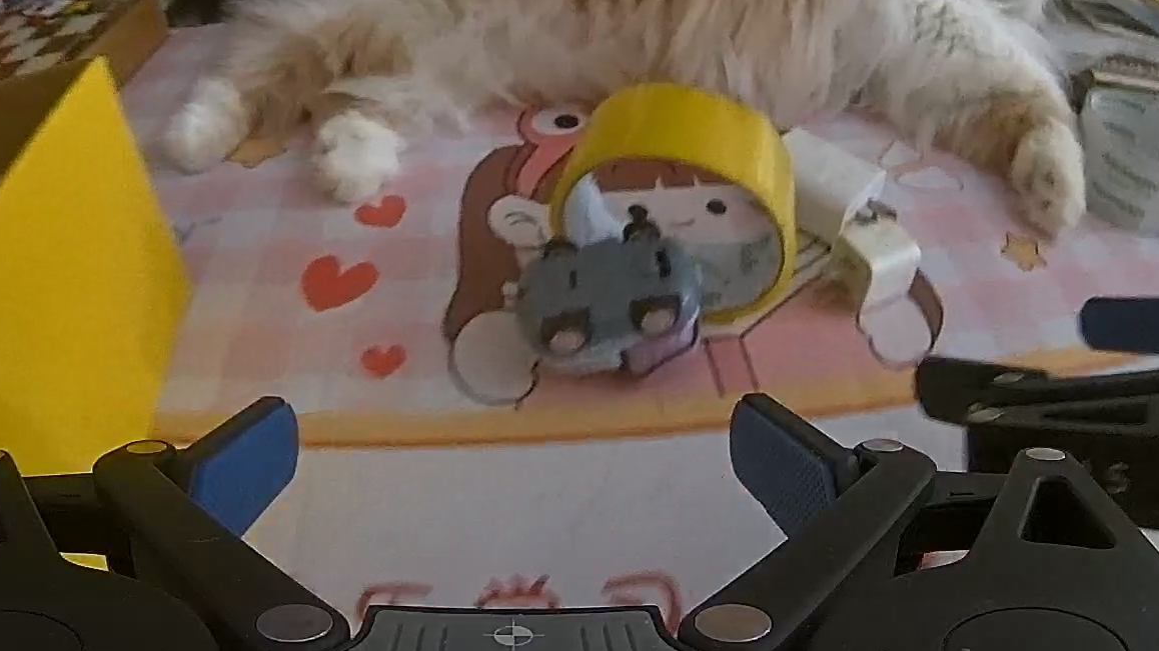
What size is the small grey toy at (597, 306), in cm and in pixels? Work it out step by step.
True size ~ 6.1 cm
Edges: (526, 336), (696, 266)
Apparent size = sqrt((696 - 526)**2 + (336 - 266)**2) = 184 px
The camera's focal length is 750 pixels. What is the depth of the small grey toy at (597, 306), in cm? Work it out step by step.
Distance = focal length * true size / apparent size = 750 * 6.1 / 184 = 24.9 cm
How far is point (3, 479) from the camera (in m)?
0.075
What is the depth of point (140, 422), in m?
0.247
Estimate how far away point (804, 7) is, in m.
0.344
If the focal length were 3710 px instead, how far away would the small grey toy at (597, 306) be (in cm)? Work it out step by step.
Distance = focal length * true size / apparent size = 3710 * 6.1 / 184 = 123.0 cm
